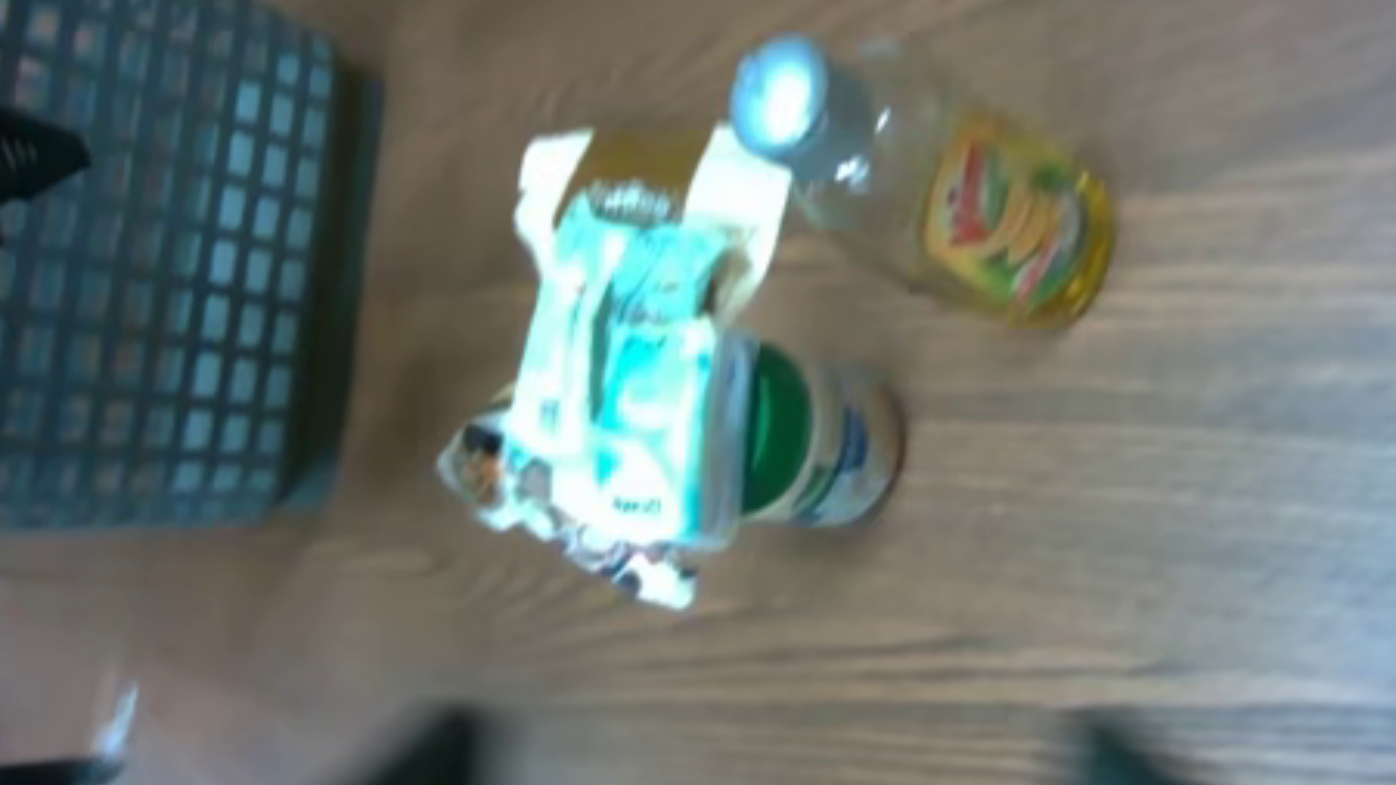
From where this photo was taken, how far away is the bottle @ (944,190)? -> Approx. 286 mm.
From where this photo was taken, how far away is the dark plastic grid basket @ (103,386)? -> Approx. 575 mm.
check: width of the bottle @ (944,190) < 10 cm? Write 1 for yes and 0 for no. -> 1
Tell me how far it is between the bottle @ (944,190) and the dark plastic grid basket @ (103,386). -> Approx. 531 mm.
